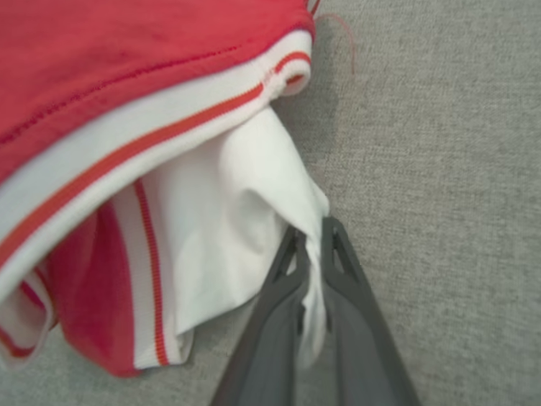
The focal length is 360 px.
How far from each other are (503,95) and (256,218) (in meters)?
0.088

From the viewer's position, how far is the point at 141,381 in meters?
0.111

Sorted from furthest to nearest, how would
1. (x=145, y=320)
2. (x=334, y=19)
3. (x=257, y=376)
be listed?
(x=334, y=19), (x=145, y=320), (x=257, y=376)

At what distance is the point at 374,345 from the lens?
0.200ft

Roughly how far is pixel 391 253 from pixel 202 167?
58mm

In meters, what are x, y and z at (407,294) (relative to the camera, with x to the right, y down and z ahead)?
(0.036, 0.024, 0.090)

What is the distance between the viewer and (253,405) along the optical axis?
0.057 metres

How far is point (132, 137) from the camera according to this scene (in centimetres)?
8.3

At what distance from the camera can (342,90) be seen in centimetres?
13.4

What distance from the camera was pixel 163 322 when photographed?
0.340ft

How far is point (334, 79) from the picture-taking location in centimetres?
13.8

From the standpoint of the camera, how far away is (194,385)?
10.4 centimetres

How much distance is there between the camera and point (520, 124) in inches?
3.94

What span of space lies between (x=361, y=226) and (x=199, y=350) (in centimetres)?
6.1

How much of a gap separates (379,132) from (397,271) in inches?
1.91

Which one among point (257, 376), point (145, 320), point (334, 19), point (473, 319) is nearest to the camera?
point (257, 376)

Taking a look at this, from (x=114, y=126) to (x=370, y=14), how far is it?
12.5cm

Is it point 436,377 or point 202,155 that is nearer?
point 436,377

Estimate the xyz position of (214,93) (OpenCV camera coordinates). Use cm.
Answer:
(-1.5, -2.9, 9.5)

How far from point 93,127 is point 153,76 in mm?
19

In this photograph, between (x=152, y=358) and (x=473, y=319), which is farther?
(x=152, y=358)

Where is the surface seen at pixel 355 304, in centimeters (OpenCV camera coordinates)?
(1.7, 2.0, 6.9)

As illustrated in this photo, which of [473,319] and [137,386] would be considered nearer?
[473,319]
